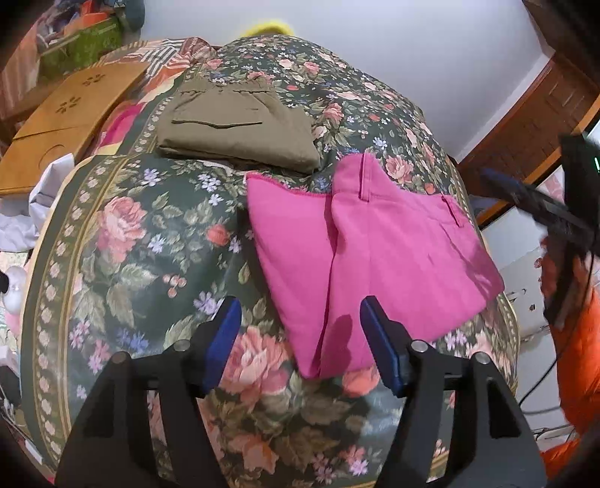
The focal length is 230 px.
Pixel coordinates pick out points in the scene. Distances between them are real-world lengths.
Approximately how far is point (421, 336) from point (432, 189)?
0.338m

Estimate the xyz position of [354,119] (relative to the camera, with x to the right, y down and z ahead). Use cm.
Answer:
(9.6, -22.2, 36.8)

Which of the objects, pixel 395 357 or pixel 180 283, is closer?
pixel 395 357

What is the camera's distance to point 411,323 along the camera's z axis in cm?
13.9

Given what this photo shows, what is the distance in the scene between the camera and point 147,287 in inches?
5.78

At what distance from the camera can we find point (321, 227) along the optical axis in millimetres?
175

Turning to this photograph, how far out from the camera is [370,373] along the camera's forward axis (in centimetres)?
13.5

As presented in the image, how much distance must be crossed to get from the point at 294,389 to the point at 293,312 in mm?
55

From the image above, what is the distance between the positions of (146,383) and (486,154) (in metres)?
2.580

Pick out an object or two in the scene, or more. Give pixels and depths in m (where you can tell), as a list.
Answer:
- wooden lap desk [64, 120]
- wooden door [533, 113]
- floral bedspread [131, 263]: 0.144 m

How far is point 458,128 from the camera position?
5.436 feet

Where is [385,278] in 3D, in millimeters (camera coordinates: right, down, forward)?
(59, 25, 152)

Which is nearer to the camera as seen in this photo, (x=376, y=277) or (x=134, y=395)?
(x=134, y=395)

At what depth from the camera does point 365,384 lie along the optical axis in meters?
0.130

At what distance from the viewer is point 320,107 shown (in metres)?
0.381

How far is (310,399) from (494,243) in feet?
5.183

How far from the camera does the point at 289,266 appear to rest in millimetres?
157

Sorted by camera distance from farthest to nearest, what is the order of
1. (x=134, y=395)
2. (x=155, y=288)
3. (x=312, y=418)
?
(x=155, y=288) → (x=312, y=418) → (x=134, y=395)
